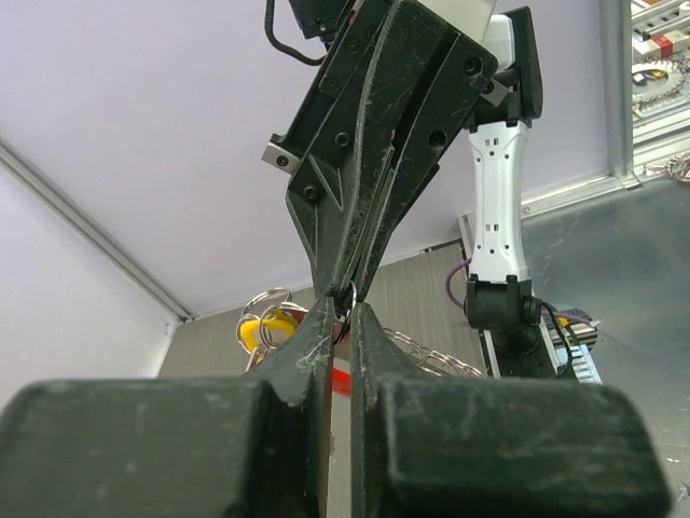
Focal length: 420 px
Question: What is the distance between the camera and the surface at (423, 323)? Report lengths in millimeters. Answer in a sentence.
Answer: The distance between the lens and the surface at (423, 323) is 718 millimetres.

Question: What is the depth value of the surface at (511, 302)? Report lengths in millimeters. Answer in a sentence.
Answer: The surface at (511, 302) sits 506 millimetres from the camera.

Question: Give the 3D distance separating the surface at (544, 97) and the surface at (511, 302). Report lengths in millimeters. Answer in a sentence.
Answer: A straight line from the surface at (544, 97) to the surface at (511, 302) would be 370 millimetres long.

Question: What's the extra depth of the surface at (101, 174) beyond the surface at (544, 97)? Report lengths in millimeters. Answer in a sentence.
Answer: Along the viewing axis, the surface at (101, 174) lies beyond the surface at (544, 97) by 142 millimetres.

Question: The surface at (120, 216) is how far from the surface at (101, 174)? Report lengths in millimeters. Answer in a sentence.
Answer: The 3D distance between the surface at (101, 174) and the surface at (120, 216) comes to 101 millimetres.

